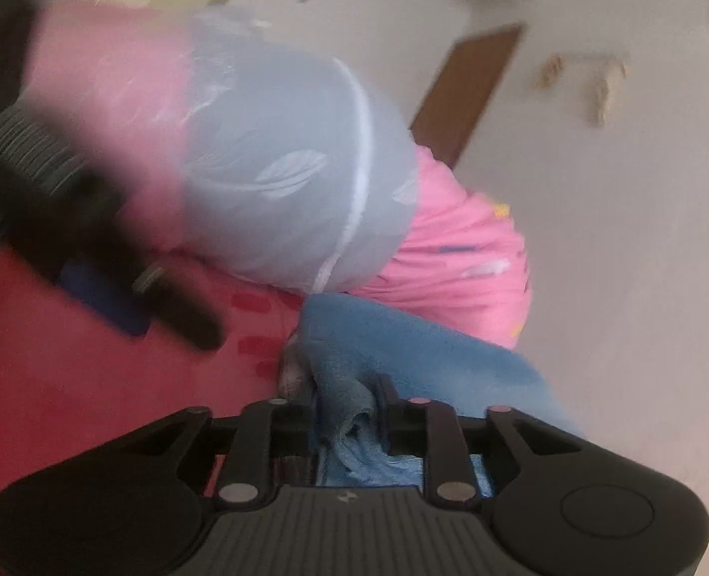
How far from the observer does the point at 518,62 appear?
4.471 feet

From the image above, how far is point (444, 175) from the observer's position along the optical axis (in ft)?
1.280

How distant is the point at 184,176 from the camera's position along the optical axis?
0.243 m

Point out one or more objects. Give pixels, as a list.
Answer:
- blue garment [401, 354]

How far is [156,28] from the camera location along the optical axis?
196 mm

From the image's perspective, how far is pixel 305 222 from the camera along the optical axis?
30.5 cm

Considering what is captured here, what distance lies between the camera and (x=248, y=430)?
7.9 cm

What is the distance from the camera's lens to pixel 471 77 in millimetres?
1667

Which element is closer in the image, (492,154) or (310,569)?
(310,569)

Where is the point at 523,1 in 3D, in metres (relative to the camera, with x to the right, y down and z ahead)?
(0.914, -1.543, 1.402)

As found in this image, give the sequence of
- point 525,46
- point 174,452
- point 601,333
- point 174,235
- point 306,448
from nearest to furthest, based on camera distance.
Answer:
point 174,452, point 306,448, point 174,235, point 601,333, point 525,46

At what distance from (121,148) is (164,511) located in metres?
0.248

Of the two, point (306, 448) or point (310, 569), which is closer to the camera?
point (310, 569)

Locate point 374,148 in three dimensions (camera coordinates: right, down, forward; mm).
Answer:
(17, -116, 295)

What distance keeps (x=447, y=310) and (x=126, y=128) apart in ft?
1.197

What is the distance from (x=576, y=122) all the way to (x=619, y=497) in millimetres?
1370

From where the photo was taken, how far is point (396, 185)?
1.061 ft

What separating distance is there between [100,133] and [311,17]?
2.125 m
